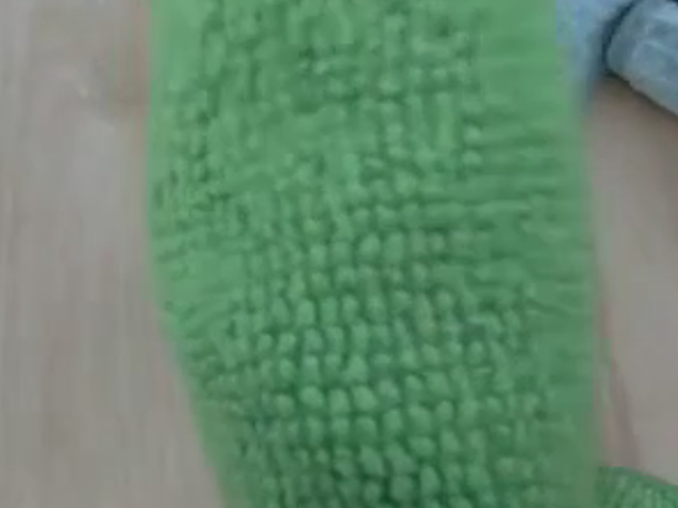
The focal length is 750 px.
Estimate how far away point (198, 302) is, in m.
0.070
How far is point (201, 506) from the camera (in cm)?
18.2
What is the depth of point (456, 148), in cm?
6.4
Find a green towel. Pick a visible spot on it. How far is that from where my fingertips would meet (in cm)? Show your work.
Where the fingertips would meet: at (410, 484), depth ≈ 11.0 cm
Green towel: at (382, 463), depth ≈ 6.3 cm
Forward = object depth − fingertip depth = 6.3 − 11.0 = -4.7 cm
Right of the fingertips ≈ -0.7 cm
Down from the fingertips ≈ -1.0 cm
Straight-line distance = √(forward² + right² + down²) = √((-4.7)² + (-0.7)² + (-1.0)²) = 4.9 cm
